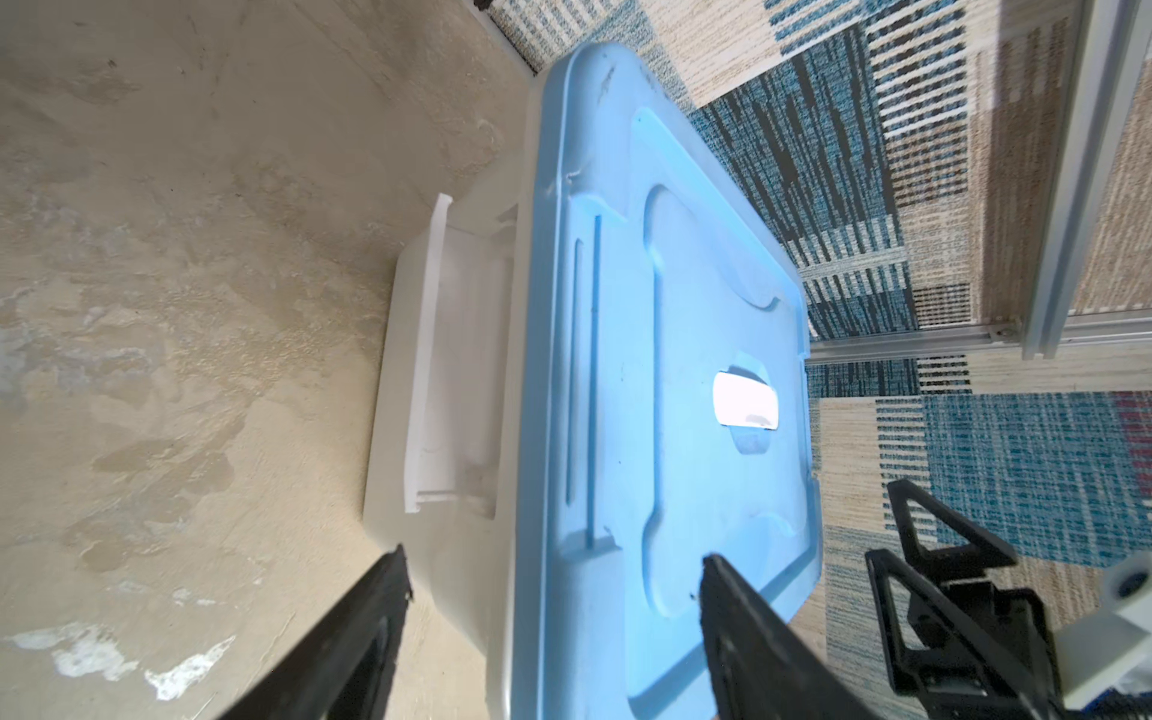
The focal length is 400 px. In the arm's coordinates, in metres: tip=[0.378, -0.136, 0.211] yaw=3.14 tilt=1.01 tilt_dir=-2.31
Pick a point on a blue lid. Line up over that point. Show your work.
Blue lid: at (666, 298)
Going straight down, the gripper lands at: (292, 502)
Gap right in the picture ≈ 0.074 m
Gap up in the picture ≈ 0.083 m
Picture right, in the arm's axes = (cos(yaw), sin(yaw)) = (cos(3.14), sin(3.14)) = (-1.000, 0.002)
Picture up, in the arm's axes = (-sin(yaw), cos(yaw)) = (-0.002, -1.000)
Move = gap right * picture right + gap up * picture up = 0.074 * (-1.000, 0.002) + 0.083 * (-0.002, -1.000) = (-0.074, -0.083) m
Target = tip + move = (0.378, -0.136) + (-0.074, -0.083) = (0.304, -0.219) m
Distance to move = sqrt((-0.074)^2 + (-0.083)^2) = 0.111 m
Already lined up (within 0.02 m)? 0.111 >= 0.02, so no
